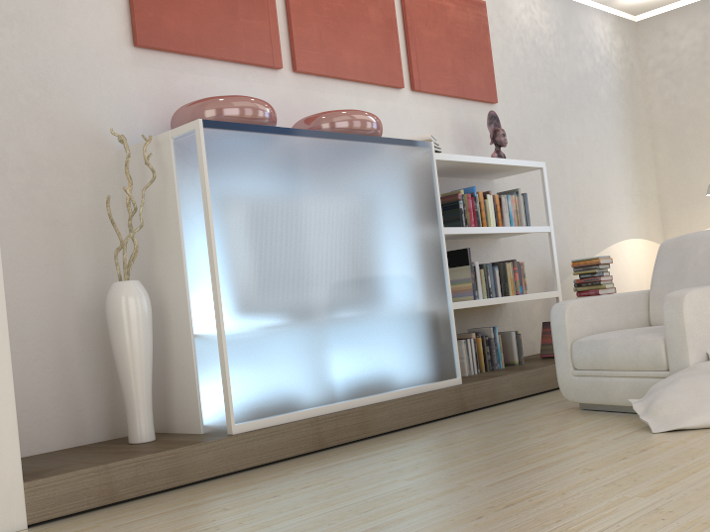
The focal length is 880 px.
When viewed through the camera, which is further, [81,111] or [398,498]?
[81,111]

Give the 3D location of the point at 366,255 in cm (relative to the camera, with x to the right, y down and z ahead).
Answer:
(6, -6, 455)

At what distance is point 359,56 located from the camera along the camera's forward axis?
18.7 ft

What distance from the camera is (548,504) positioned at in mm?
2629

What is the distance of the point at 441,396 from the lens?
15.8ft

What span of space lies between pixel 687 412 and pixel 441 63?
3.43 meters

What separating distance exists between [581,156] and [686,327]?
13.1ft

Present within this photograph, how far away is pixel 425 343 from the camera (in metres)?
4.81

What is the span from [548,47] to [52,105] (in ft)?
15.5

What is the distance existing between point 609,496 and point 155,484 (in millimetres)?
1747

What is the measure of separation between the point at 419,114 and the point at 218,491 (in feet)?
11.5

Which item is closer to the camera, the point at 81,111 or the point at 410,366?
the point at 81,111

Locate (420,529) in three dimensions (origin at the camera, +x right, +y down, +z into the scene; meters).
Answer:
(0.19, 0.75, 2.49)

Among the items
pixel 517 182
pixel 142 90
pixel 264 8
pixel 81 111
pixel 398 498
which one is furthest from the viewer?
pixel 517 182

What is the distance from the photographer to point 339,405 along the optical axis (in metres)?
4.28

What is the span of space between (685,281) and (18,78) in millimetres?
3462

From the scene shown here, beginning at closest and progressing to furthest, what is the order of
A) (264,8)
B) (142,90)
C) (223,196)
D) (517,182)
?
(223,196) → (142,90) → (264,8) → (517,182)

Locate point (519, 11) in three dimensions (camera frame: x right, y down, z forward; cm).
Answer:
(133, -207, 726)

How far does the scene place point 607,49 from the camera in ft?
27.3

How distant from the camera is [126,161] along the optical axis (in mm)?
3975

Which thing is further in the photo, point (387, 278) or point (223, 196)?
point (387, 278)

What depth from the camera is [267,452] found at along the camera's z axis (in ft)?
12.7

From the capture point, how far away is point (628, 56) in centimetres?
862
